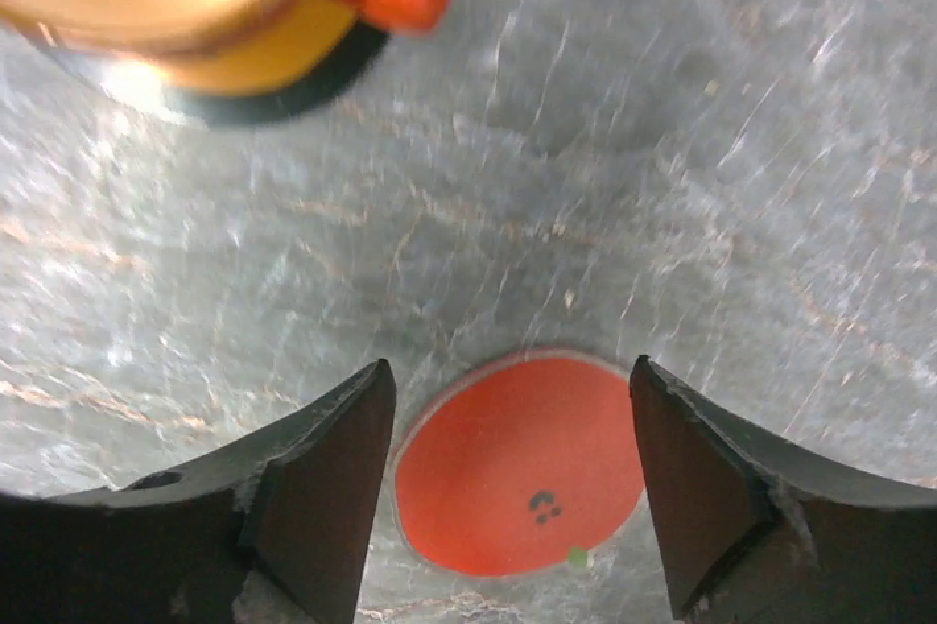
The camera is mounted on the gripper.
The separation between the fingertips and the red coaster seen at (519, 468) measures 4.7 centimeters.
